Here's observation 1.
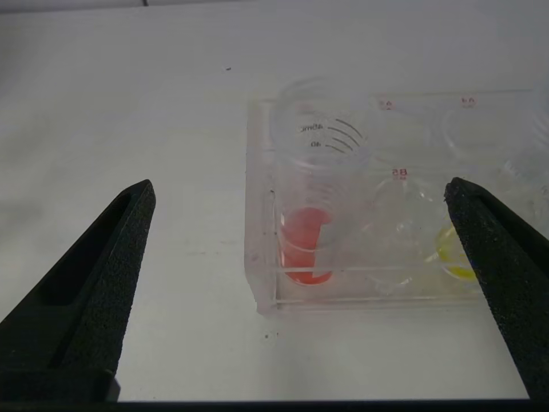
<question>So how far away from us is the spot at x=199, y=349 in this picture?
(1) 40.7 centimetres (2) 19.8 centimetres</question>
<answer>(2) 19.8 centimetres</answer>
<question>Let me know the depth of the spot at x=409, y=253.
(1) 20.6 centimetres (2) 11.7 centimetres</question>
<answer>(1) 20.6 centimetres</answer>
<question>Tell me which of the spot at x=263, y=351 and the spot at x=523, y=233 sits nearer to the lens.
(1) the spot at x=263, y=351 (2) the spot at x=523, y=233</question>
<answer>(2) the spot at x=523, y=233</answer>
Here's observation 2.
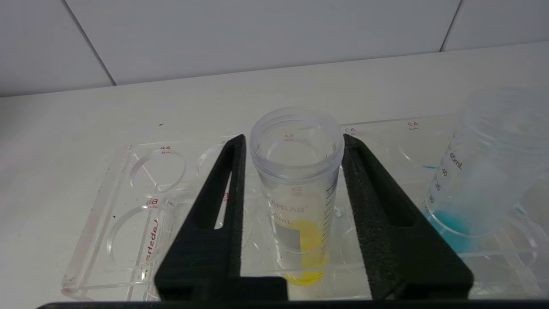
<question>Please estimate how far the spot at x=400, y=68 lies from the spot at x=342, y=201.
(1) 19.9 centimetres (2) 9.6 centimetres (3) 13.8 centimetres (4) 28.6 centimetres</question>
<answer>(1) 19.9 centimetres</answer>
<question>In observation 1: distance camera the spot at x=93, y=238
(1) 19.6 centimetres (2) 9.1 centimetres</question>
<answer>(2) 9.1 centimetres</answer>
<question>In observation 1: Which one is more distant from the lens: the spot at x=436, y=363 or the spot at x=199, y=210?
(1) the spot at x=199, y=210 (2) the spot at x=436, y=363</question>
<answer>(1) the spot at x=199, y=210</answer>
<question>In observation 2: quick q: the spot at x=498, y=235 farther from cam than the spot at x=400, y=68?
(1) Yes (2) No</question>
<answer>(2) No</answer>
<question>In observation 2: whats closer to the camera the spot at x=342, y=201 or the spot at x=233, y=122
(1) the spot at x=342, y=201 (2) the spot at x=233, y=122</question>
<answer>(1) the spot at x=342, y=201</answer>
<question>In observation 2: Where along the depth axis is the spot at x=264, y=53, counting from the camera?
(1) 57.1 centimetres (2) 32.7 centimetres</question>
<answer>(2) 32.7 centimetres</answer>
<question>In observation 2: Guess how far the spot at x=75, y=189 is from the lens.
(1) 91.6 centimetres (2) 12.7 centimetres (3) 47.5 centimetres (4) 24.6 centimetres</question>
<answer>(4) 24.6 centimetres</answer>
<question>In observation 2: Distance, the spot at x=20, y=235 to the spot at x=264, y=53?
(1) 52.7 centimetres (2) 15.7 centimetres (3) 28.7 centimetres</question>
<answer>(3) 28.7 centimetres</answer>
